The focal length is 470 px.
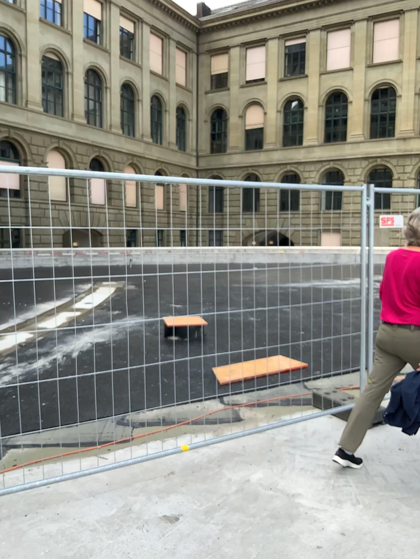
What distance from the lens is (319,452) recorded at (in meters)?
3.41

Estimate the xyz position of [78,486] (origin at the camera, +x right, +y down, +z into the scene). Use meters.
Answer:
(-0.83, 1.32, 2.95)

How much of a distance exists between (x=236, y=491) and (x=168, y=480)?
1.47ft

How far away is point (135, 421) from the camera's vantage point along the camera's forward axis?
12.9 ft

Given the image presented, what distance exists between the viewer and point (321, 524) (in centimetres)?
255

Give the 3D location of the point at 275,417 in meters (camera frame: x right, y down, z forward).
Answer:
(0.56, 1.21, 4.07)

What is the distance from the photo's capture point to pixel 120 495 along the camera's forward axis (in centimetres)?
285

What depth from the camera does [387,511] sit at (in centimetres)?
266

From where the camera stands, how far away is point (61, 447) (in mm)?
3523

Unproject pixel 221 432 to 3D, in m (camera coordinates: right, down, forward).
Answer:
(0.08, 1.24, 3.77)

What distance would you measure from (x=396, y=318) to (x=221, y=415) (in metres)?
1.80

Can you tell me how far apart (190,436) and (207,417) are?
0.41 meters

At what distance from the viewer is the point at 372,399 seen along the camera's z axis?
3059mm

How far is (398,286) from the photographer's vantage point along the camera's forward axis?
307cm

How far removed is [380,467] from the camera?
315 cm
